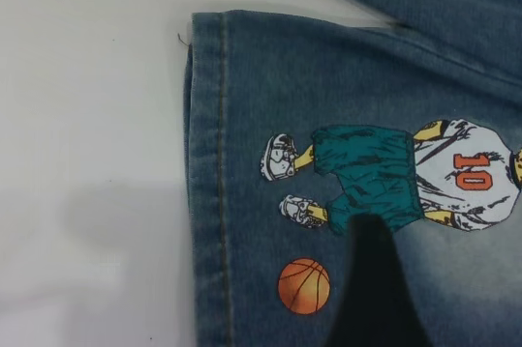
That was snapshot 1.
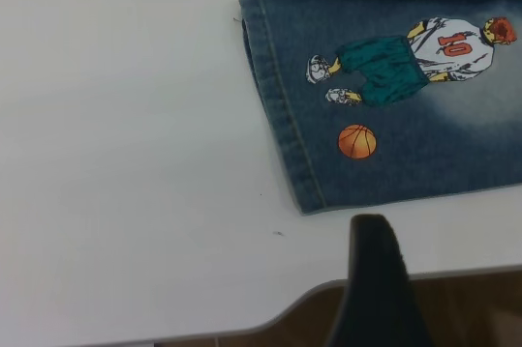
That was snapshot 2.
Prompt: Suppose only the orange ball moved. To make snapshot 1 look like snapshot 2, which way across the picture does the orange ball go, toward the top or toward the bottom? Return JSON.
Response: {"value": "toward the top"}

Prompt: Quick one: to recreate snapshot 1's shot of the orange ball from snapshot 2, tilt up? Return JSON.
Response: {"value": "yes"}

